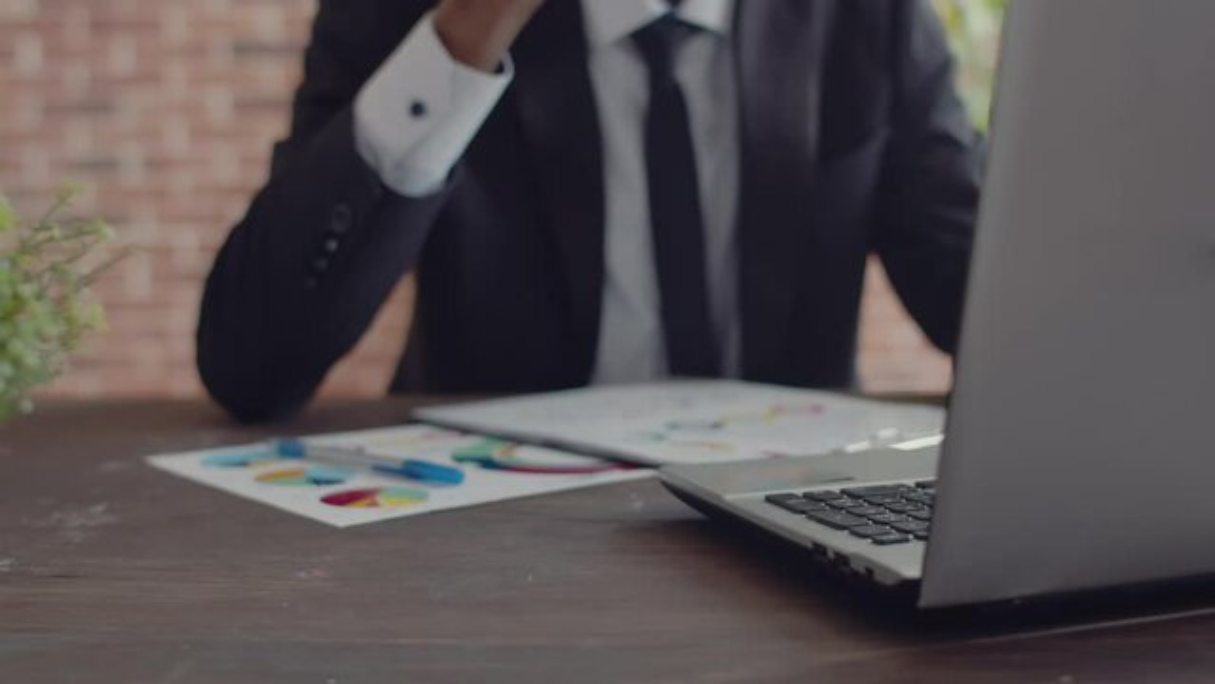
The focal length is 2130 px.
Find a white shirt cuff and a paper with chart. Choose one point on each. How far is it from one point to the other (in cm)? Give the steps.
White shirt cuff: pixel (422, 113), depth ≈ 132.5 cm
Paper with chart: pixel (691, 422), depth ≈ 120.8 cm
Difference in the image plane ≈ 25.0 cm
Depth difference = 132.5 - 120.8 = 11.7 cm
Straight-line distance = √(difference in the image plane² + depth difference²) = √(25.0² + 11.7²) = 27.6 cm
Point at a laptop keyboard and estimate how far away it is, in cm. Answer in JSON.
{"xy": [868, 510], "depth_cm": 87.4}
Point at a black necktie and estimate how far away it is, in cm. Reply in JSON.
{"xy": [674, 209], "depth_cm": 154.6}
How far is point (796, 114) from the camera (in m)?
1.58
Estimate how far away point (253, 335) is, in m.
1.36
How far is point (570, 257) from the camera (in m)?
1.53
